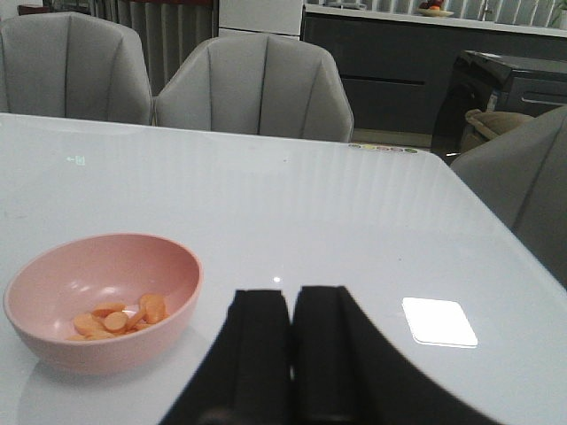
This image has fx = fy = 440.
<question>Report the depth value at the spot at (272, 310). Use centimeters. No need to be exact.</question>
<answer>10 centimetres</answer>
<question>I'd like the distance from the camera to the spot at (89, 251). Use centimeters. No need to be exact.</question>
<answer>36 centimetres</answer>
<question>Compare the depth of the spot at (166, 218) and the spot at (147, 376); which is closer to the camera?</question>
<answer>The spot at (147, 376)</answer>
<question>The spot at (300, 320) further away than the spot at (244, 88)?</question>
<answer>No</answer>
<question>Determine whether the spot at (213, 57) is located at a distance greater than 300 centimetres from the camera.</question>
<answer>No</answer>
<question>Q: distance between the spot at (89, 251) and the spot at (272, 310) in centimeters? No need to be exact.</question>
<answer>30 centimetres</answer>
